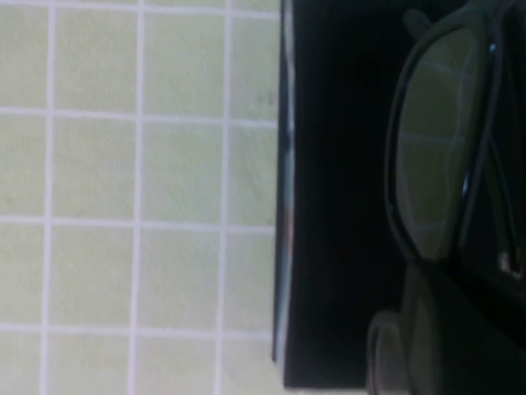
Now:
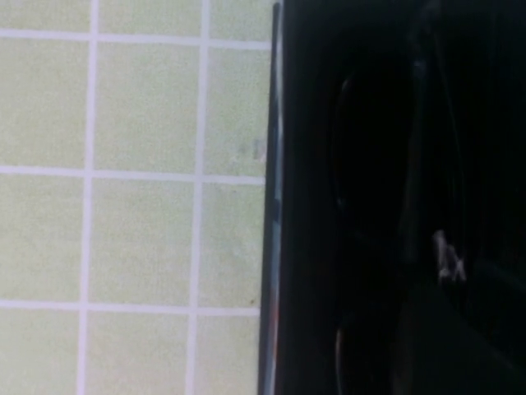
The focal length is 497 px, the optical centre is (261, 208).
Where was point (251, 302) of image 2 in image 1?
[268, 222]
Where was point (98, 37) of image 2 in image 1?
[144, 8]
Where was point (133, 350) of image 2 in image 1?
[176, 259]
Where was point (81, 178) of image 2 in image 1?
[134, 121]
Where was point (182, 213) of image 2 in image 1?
[213, 150]
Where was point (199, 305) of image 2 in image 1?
[227, 224]
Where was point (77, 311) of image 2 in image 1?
[132, 228]
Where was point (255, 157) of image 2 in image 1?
[269, 105]
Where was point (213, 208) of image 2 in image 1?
[237, 145]
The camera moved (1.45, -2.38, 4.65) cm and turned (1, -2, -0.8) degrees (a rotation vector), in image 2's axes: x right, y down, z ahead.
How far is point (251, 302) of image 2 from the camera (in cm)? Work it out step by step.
Match in image 1: (268, 222)
Lens distortion: small
Without the rotation = (268, 222) rotated by (-1, 2, 0.8) degrees = (285, 231)
Parallax in y = 231 − 302 = -71 px
Pixels from centre = 231 − 208 = 23 px
Depth = (focal length × move down − pixels from centre × move ahead) / parallax = (497 × (-2.38) − 23 × 4.65) / (-71) = (-1182.86 − 106.95) / (-71) = -1289.81 / (-71) = 18.2 cm
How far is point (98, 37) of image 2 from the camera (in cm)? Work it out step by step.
Match in image 1: (144, 8)
Lens distortion: small
Without the rotation = (144, 8) rotated by (-1, 2, 0.8) degrees = (166, 18)
Parallax in x = 166 − 98 = 68 px
Pixels from centre = 166 − 261 = -95 px
Depth = (focal length × move right − pixels from centre × move ahead) / parallax = (497 × 1.45 − (-95) × 4.65) / 68 = (720.65 − (-441.75)) / 68 = 1162.4 / 68 = 17.1 cm
